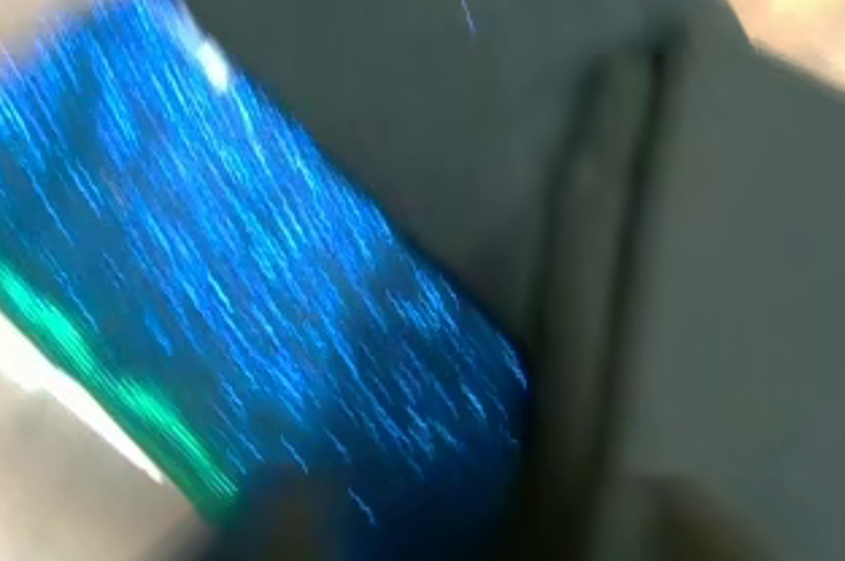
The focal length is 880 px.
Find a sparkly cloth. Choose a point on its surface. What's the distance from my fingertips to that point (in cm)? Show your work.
Where the fingertips would meet: at (462, 506), depth ≈ 9.5 cm
Sparkly cloth: at (122, 192), depth ≈ 24.0 cm
Ahead = object depth − fingertip depth = 24.0 − 9.5 = 14.5 cm
Right of the fingertips ≈ -9.4 cm
Down from the fingertips ≈ -3.5 cm
Straight-line distance = √(ahead² + right² + down²) = √(14.5² + (-9.4)² + (-3.5)²) = 17.6 cm
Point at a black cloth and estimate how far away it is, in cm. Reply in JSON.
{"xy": [770, 276], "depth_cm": 24.6}
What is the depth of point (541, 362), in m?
0.242
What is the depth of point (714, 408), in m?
0.241
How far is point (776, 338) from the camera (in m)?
0.245
